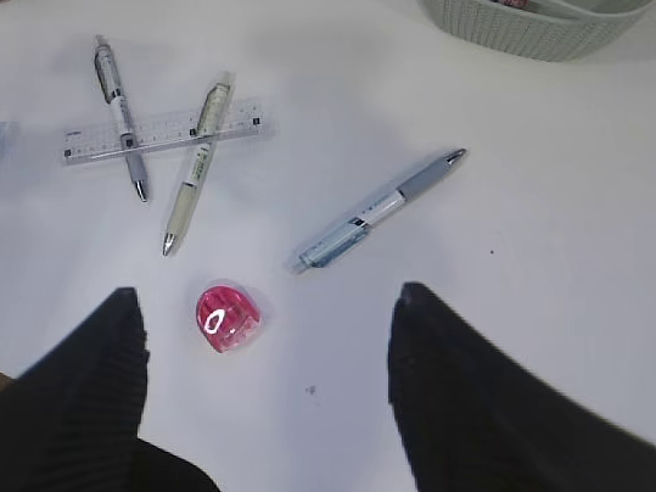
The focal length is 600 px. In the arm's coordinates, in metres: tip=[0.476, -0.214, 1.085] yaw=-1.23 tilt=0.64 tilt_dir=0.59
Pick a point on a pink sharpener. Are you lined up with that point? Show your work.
Pink sharpener: pixel (231, 319)
Going straight down, the gripper lands at: (334, 291)
Offset right in the image: about -0.069 m
Offset up in the image: about -0.017 m
Image right, in the arm's axes = (cos(yaw), sin(yaw)) = (cos(-1.23), sin(-1.23)) = (0.334, -0.942)
Image up, in the arm's axes = (-sin(yaw), cos(yaw)) = (0.942, 0.334)
Move = offset right * image right + offset up * image up = -0.069 * (0.334, -0.942) + (-0.017) * (0.942, 0.334) = (-0.039, 0.059) m
Target = tip + move = (0.476, -0.214) + (-0.039, 0.059) = (0.437, -0.155) m
Distance to move = sqrt((-0.039)^2 + 0.059^2) = 0.071 m
Lined up (within 0.02 m)? 0.071 >= 0.02, so no
